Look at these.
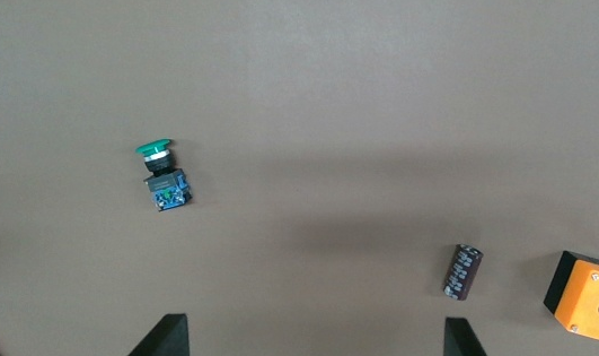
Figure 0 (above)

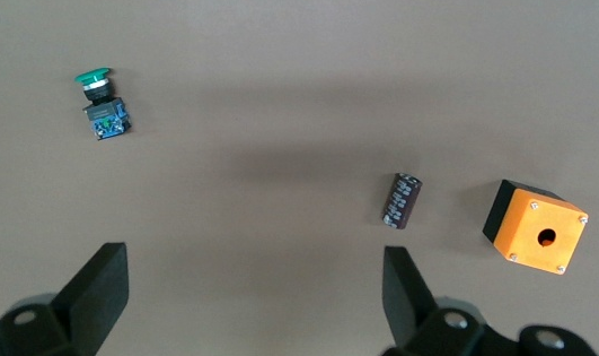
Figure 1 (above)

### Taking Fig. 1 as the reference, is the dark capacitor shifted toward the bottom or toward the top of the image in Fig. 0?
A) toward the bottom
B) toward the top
A)

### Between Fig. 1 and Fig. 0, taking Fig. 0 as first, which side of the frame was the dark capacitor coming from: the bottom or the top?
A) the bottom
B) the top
A)

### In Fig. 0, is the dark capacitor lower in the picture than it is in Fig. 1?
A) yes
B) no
A)

